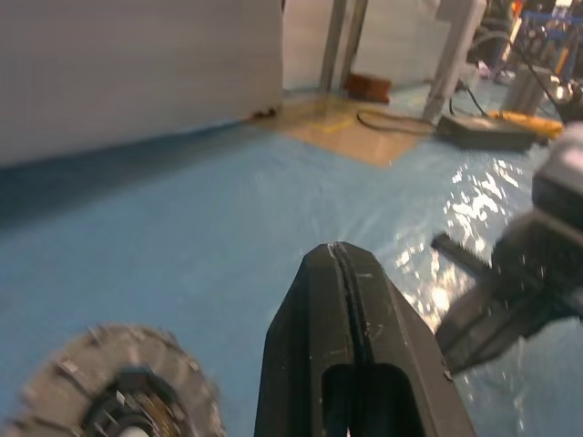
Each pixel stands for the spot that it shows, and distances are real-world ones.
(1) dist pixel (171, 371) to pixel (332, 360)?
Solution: Somewhere around 108 millimetres.
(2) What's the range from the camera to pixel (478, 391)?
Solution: 246 millimetres or so.
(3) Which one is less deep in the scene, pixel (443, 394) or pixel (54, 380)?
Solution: Looks like pixel (443, 394).
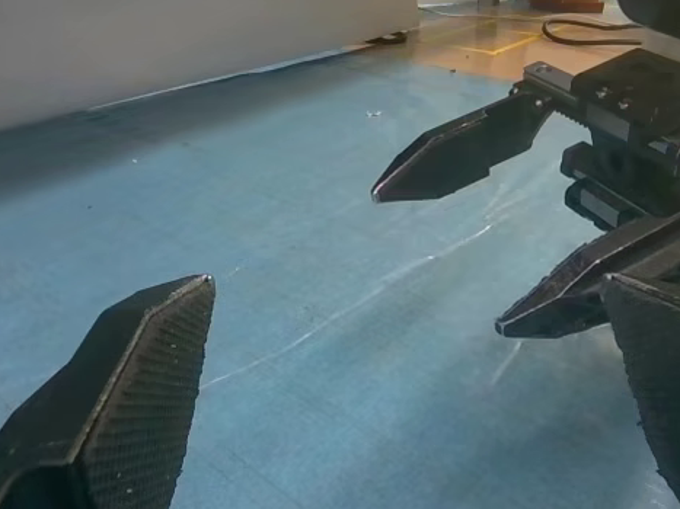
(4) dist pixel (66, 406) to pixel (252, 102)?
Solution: Somewhere around 531 millimetres.
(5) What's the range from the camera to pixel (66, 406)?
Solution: 67 millimetres or so.
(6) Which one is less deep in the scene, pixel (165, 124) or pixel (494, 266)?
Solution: Looks like pixel (494, 266).
